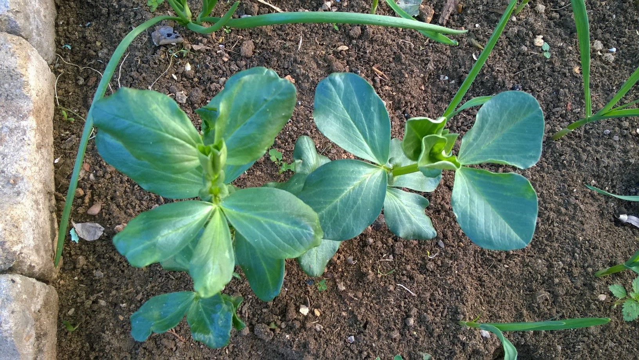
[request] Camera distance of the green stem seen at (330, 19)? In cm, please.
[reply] Roughly 38.0 centimetres.
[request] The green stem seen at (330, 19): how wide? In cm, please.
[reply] I'd put it at 0.8 centimetres.
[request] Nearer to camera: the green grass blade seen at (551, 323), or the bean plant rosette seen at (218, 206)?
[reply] The bean plant rosette is the nearer one.
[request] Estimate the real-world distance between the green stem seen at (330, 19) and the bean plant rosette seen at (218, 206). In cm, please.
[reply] I get 17.7 centimetres.
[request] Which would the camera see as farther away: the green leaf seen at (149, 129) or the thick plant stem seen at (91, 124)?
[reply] I think the thick plant stem.
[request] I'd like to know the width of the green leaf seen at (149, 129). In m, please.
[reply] Close to 0.044 metres.
